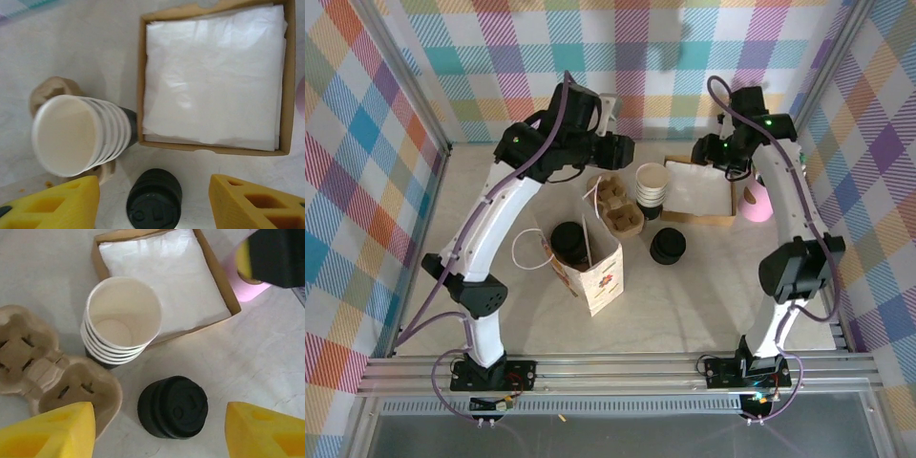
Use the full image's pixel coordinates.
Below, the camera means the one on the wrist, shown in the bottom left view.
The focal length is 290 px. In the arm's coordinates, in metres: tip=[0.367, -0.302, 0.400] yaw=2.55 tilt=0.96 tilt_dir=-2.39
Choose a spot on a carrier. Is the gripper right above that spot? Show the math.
Carrier: at (30, 363)
Spot straight below the gripper: (78, 446)
Gap right in the image ~ -0.081 m
Gap up in the image ~ 0.107 m
Image right, in the arm's axes = (cos(yaw), sin(yaw)) = (cos(2.55), sin(2.55)) = (-0.830, 0.558)
Image up, in the arm's axes = (-sin(yaw), cos(yaw)) = (-0.558, -0.830)
Move = gap right * image right + gap up * image up = -0.081 * (-0.830, 0.558) + 0.107 * (-0.558, -0.830) = (0.008, -0.134) m
New position = tip + move = (0.367, -0.302) + (0.008, -0.134) = (0.375, -0.436) m
Length of the move = sqrt(0.008**2 + (-0.134)**2) = 0.134 m
Lined up (within 0.02 m)? 0.134 >= 0.02, so no
